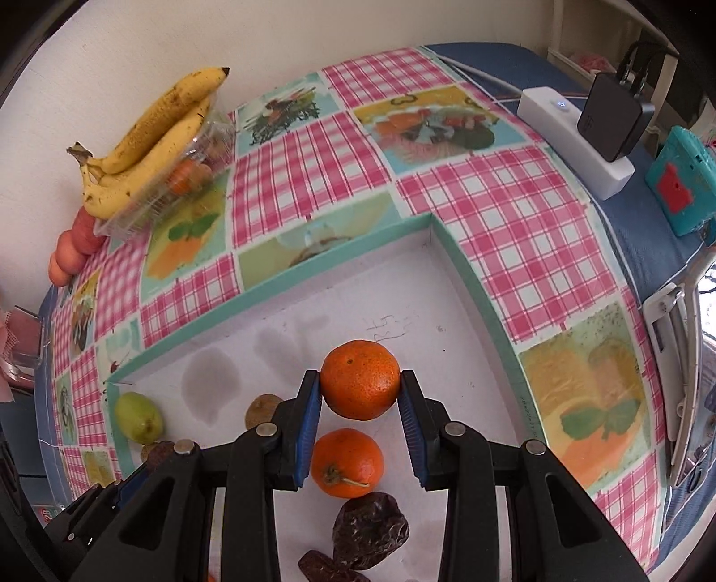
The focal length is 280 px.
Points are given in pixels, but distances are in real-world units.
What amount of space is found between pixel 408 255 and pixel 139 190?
24.9 cm

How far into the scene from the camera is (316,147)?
200mm

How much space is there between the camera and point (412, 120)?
18.9 cm

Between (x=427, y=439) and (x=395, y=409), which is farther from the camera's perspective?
(x=395, y=409)

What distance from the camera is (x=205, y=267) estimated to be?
0.189 metres

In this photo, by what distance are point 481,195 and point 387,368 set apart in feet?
0.414

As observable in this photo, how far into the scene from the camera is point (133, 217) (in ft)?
0.661

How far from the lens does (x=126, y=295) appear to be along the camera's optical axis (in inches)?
8.38

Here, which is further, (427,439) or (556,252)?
(556,252)

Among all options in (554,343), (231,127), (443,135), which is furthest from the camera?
(231,127)

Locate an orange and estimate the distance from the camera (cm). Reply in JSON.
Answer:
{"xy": [360, 378], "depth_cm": 10.6}

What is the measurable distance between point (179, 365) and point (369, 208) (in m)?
0.182

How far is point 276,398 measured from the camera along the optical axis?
13.8cm

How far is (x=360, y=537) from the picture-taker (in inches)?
3.63

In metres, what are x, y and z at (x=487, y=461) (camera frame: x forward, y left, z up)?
(0.059, -0.035, -0.041)

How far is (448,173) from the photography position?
16.1 cm

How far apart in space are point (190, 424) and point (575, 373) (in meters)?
0.258

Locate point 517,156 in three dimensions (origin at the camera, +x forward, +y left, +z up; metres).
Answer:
(0.153, -0.117, 0.110)
